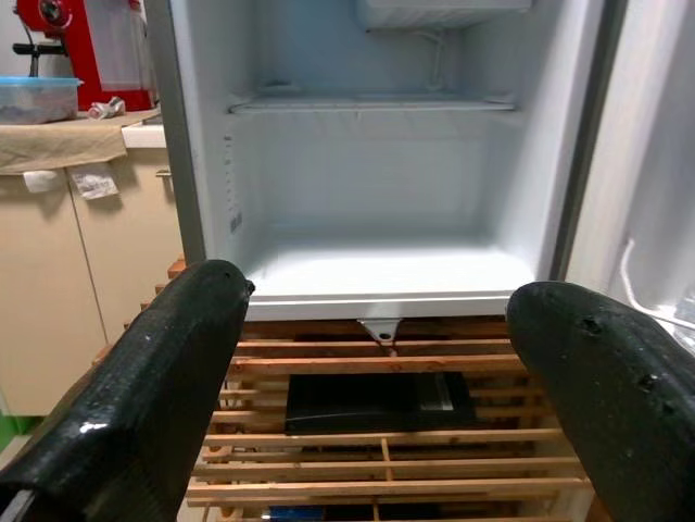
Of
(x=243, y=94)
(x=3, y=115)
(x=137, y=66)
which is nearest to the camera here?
(x=243, y=94)

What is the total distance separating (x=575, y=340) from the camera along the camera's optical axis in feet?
0.25

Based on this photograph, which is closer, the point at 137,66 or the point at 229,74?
the point at 229,74

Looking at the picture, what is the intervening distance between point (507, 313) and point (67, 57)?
1308 millimetres

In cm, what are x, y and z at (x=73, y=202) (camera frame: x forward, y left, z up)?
(85.7, 53.8, 10.6)

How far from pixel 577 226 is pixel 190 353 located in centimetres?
42.6

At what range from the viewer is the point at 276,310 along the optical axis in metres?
0.48

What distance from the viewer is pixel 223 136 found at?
0.48 metres

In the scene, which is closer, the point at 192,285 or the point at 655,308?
the point at 192,285

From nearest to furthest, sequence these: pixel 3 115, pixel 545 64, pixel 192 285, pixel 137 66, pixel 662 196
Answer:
pixel 192 285
pixel 662 196
pixel 545 64
pixel 3 115
pixel 137 66

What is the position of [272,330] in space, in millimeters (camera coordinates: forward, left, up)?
(498, 86, -83)

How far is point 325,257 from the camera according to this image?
57.0 centimetres

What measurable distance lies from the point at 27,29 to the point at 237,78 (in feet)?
2.90

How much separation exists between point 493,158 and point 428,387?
32.4cm

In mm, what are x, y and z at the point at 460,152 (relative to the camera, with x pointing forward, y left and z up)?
(606, -156, 143)

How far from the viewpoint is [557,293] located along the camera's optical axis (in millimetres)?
86

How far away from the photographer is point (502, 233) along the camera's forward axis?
21.96 inches

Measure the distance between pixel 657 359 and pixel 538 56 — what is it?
1.578 ft

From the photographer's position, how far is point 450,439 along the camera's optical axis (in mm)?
585

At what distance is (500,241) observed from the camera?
56.4 centimetres

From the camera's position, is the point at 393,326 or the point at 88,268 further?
the point at 88,268

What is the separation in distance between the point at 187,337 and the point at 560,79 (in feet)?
1.51

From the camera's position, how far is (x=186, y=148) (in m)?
0.41
